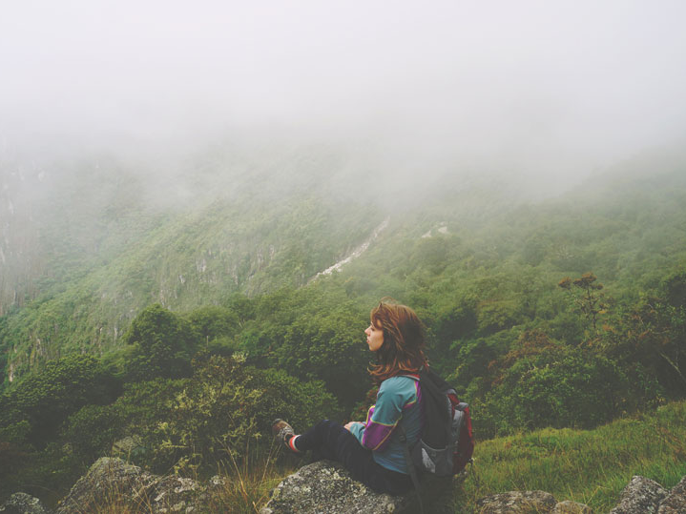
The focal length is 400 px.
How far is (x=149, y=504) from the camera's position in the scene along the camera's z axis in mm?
4626

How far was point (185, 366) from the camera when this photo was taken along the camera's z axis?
46157mm

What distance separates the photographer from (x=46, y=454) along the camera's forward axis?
71.7 feet

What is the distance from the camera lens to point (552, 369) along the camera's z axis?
1812 cm

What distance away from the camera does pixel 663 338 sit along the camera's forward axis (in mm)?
19399

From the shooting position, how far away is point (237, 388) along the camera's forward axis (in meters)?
8.88

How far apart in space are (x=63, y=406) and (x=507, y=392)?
36.8 metres

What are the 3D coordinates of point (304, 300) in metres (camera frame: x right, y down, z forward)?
(-6.17, 7.15, 63.62)

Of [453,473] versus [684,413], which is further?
[684,413]

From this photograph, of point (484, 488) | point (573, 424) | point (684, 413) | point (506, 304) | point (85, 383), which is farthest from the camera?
point (506, 304)

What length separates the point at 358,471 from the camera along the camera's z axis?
163 inches

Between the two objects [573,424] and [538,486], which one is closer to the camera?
[538,486]

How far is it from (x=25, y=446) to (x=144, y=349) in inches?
894

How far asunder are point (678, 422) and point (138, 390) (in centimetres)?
3376

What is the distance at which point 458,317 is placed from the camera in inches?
1942

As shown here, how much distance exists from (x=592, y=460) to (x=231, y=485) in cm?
519

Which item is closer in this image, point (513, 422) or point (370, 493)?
point (370, 493)

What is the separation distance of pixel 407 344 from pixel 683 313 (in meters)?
24.2

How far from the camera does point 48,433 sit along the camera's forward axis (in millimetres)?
33781

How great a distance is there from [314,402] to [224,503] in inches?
842

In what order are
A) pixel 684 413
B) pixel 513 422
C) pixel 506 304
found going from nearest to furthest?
pixel 684 413 → pixel 513 422 → pixel 506 304

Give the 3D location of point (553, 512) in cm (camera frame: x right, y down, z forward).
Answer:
(197, 240, 381)

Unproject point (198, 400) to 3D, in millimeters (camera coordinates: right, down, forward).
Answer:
(-3259, 3247, 8911)
